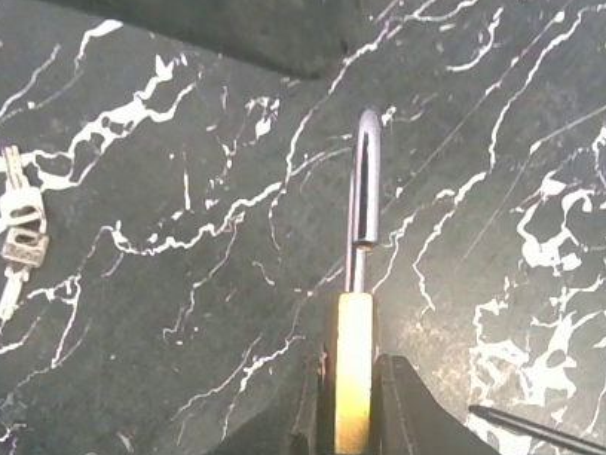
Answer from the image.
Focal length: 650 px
[request] Does the surface at column 155, row 418 or the padlock at column 355, row 339 sit farther from the camera?
[reply] The farther one is the surface at column 155, row 418.
[request] Give me the range from the camera to the surface at column 58, row 67.
[reply] Roughly 32.4 cm.
[request] What's farther from the viewpoint: the surface at column 268, row 338 or the surface at column 45, row 104?
[reply] The farther one is the surface at column 45, row 104.
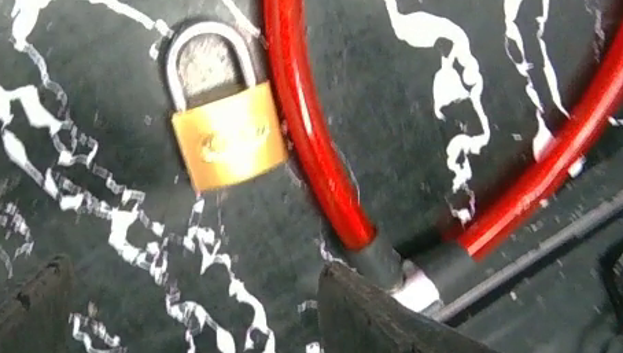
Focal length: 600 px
[request] Does the small brass padlock at column 225, row 136 or the surface at column 379, row 197 sit farther from the camera?
[reply] The farther one is the surface at column 379, row 197.
[request] Give me the range from the camera to the surface at column 387, row 298.
[reply] Roughly 11.7 cm.
[request] What's farther from the viewpoint: the surface at column 465, row 80 or the surface at column 184, row 107?
[reply] The farther one is the surface at column 465, row 80.
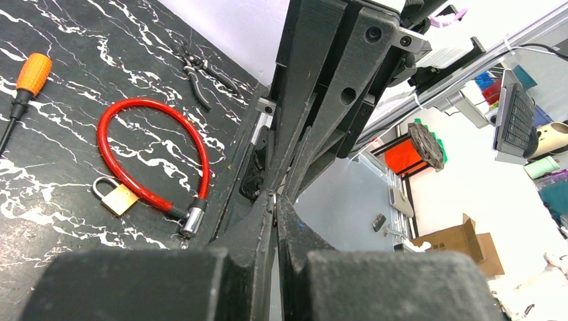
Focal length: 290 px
[request] Does the surface at column 183, row 35 or the orange screwdriver at column 29, row 77 sit farther from the camera?
[reply] The farther one is the surface at column 183, row 35.
[request] Give me the range from the camera to the brass padlock at column 123, row 199.
[reply] Roughly 39.5 cm.
[request] What's farther from the viewpoint: the surface at column 370, row 200 or the surface at column 224, row 24?
[reply] The farther one is the surface at column 370, row 200.
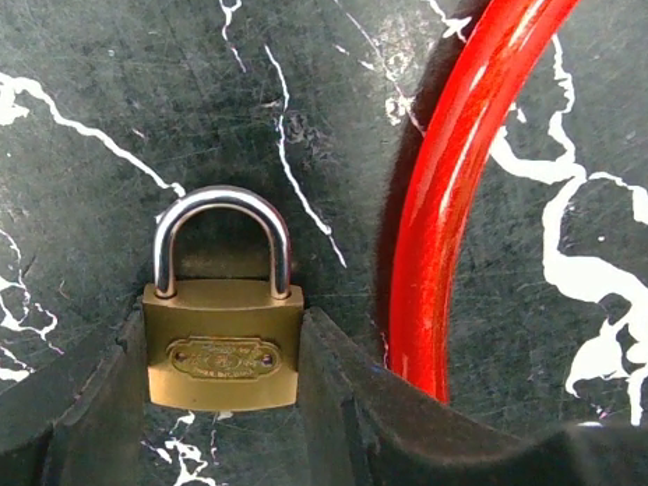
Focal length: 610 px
[request] Give me the range from the camera to the brass padlock at column 222, row 341.
[reply] Roughly 13.9 cm.
